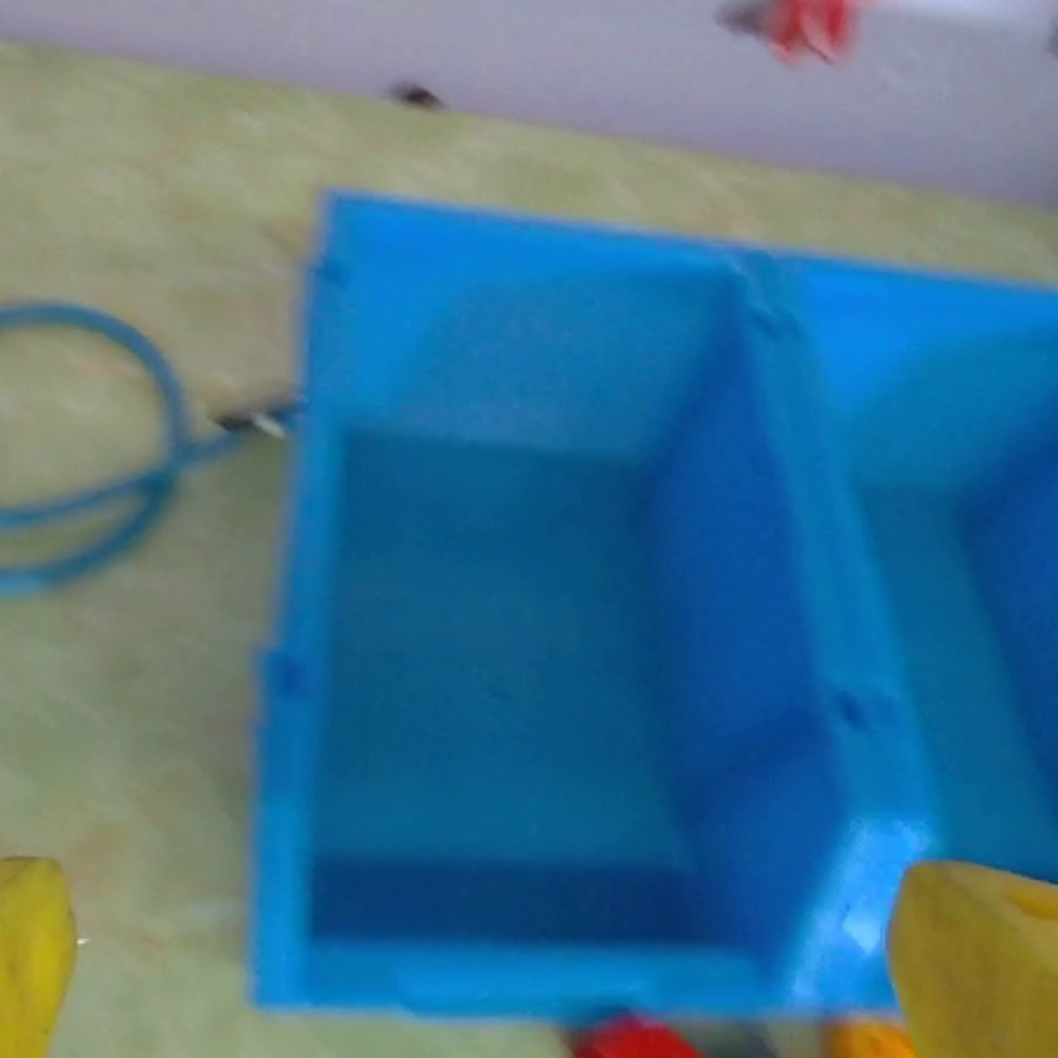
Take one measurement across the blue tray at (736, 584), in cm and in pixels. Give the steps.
Actual span ≈ 24.3 cm
Edges: (728, 1013), (770, 253)
Span in pixels = √((770 - 728)² + (1013 - 253)²) = 761 px
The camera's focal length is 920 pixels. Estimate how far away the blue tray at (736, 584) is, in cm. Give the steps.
Depth = focal length × actual span / span in pixels = 920 × 24.3 / 761 = 29.4 cm
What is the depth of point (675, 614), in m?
0.342
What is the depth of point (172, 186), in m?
0.450
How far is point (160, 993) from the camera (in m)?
0.276
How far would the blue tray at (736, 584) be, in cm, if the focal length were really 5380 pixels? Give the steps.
Depth = focal length × actual span / span in pixels = 5380 × 24.3 / 761 = 171.8 cm
